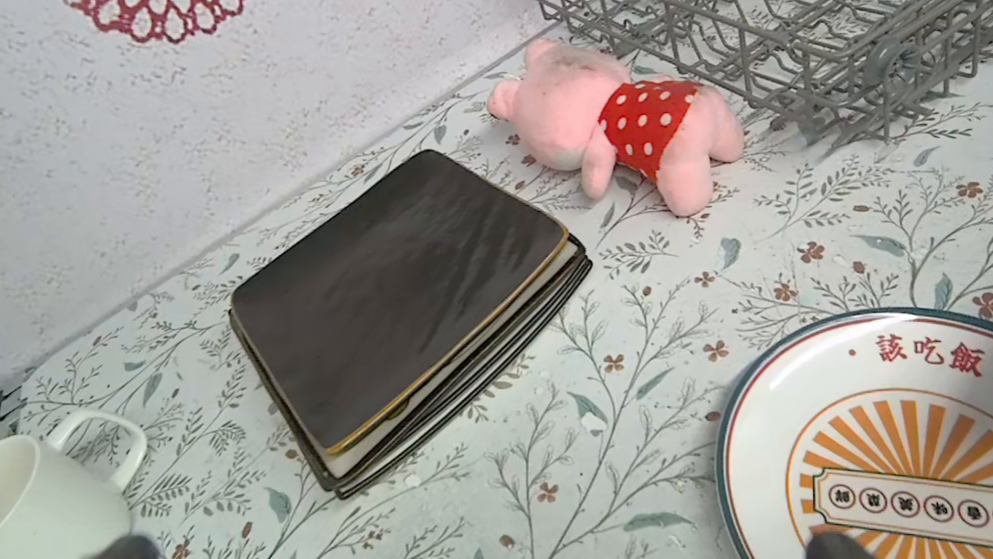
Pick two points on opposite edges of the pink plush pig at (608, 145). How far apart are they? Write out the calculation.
True size ~ 9.0 cm
Edge pixels: (591, 198), (630, 81)
Size in pixels = sqrt((630 - 591)**2 + (198 - 81)**2) = 123 px
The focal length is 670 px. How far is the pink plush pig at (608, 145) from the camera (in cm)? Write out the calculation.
Depth = focal length * true size / size in pixels = 670 * 9.0 / 123 = 49.0 cm
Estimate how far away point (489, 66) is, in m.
0.828
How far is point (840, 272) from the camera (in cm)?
41.8
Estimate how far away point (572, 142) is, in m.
0.531
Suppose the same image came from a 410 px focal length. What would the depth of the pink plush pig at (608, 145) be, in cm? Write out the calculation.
Depth = focal length * true size / size in pixels = 410 * 9.0 / 123 = 30.0 cm
